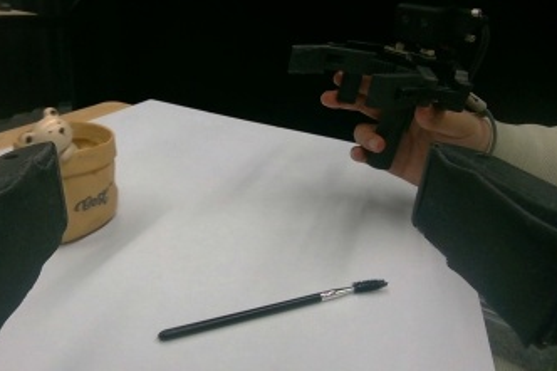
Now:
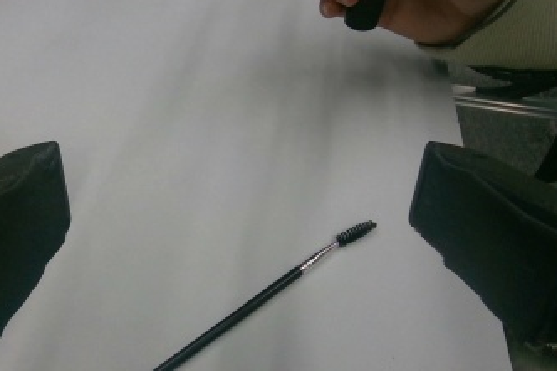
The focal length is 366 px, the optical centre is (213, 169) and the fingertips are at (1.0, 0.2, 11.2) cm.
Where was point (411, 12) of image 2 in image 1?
[417, 166]
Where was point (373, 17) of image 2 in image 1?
[388, 158]
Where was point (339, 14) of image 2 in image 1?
[363, 157]
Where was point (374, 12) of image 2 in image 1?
[389, 154]
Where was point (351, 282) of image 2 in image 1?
[362, 316]
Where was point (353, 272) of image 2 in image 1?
[364, 310]
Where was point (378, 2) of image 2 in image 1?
[394, 145]
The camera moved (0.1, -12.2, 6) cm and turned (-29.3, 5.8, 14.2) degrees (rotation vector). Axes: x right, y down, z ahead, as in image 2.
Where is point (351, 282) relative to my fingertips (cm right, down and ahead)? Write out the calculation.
In image 1: (362, 316)
Lens distortion: small
Corrected for the turn = (362, 316) rotated by (29.3, -5.8, -14.2) degrees = (321, 88)
Parallax in y = 88 - 282 = -194 px
Pixels from centre = 88 - 169 = -81 px
Depth = (focal length * move down - pixels from centre * move ahead) / parallax = (366 * (-12.2) - (-81) * 6) / (-194) = (-4465.2 - (-486)) / (-194) = -3979.2 / (-194) = 20.5 cm
Right of the camera = (x - centre x) * depth / focal length = (351 - 213) * 20.5 / 366 = 7.7 cm
Down from the camera = (y - centre y) * depth / focal length = (282 - 169) * 20.5 / 366 = 6.3 cm
Offset = (right, down, depth) - fingertips = (7.7, 6.3, 20.5) - (1.0, 0.2, 11.2) = (6.7, 6.1, 9.3) cm
Would the fingertips close on that exact spot? no
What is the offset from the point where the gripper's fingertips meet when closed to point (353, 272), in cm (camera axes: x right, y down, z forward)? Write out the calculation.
In image 1: (364, 310)
Lens distortion: small
Corrected for the turn = (364, 310) rotated by (29.3, -5.8, -14.2) degrees = (323, 83)
Parallax in y = 83 - 272 = -189 px
Pixels from centre = 83 - 169 = -86 px
Depth = (focal length * move down - pixels from centre * move ahead) / parallax = (366 * (-12.2) - (-86) * 6) / (-189) = (-4465.2 - (-516)) / (-189) = -3949.2 / (-189) = 20.9 cm
Right of the camera = (x - centre x) * depth / focal length = (353 - 213) * 20.9 / 366 = 8.0 cm
Down from the camera = (y - centre y) * depth / focal length = (272 - 169) * 20.9 / 366 = 5.9 cm
Offset = (right, down, depth) - fingertips = (8.0, 5.9, 20.9) - (1.0, 0.2, 11.2) = (7.0, 5.7, 9.7) cm
Would the fingertips close on that exact spot? no
